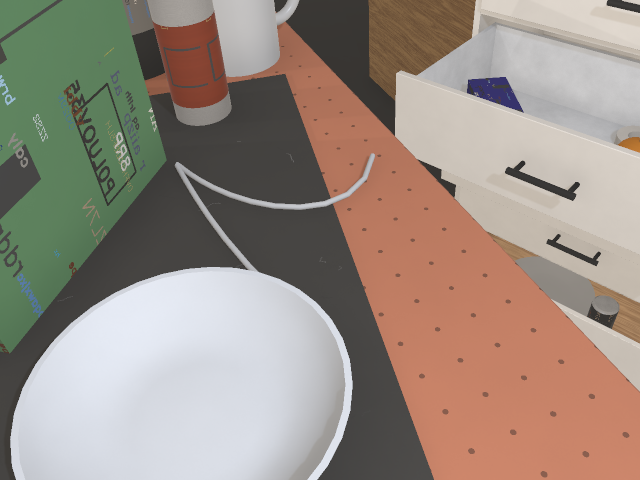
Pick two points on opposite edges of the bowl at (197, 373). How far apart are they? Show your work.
Physical size: about 13.9 cm
Opposite edges: (31, 373), (350, 373)
Size in pixels = 350 - 31 = 319 px
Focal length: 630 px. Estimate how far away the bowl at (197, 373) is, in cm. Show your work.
Distance from the camera = focal length * physical size / size in pixels = 630 * 13.9 / 319 = 27.5 cm
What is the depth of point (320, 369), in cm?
27.9
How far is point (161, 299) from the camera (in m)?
0.31
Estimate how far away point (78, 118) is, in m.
0.34
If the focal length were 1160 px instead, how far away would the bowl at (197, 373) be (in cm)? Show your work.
Distance from the camera = focal length * physical size / size in pixels = 1160 * 13.9 / 319 = 50.5 cm
